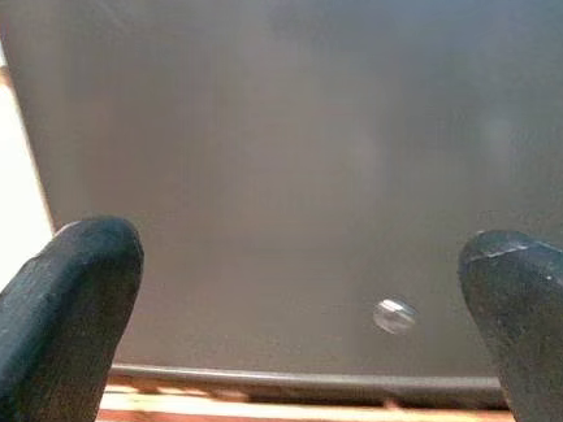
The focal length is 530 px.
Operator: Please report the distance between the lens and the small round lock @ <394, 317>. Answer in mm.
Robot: 315 mm from the camera.
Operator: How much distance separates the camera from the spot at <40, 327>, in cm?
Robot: It's about 6.3 cm away.
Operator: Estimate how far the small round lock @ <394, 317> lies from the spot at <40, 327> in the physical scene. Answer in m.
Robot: Somewhere around 0.274 m.
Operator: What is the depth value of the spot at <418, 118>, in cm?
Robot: The depth is 24.9 cm.
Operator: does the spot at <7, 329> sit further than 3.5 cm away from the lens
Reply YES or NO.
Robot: YES
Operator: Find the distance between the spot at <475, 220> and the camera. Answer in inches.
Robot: The camera is 10.8 in from the spot at <475, 220>.
